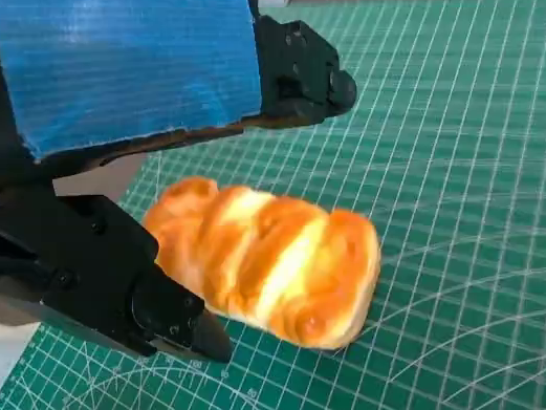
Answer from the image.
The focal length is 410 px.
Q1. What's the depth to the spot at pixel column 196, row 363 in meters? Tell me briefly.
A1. That's 0.193 meters.

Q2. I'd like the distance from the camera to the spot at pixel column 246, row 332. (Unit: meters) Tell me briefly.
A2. That's 0.191 meters.

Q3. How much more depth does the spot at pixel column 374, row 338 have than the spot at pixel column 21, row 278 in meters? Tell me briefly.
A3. It's 0.093 meters deeper.

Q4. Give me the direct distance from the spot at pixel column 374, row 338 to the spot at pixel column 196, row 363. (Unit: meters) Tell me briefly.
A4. Somewhere around 0.083 meters.

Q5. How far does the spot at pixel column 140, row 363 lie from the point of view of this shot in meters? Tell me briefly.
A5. Roughly 0.203 meters.

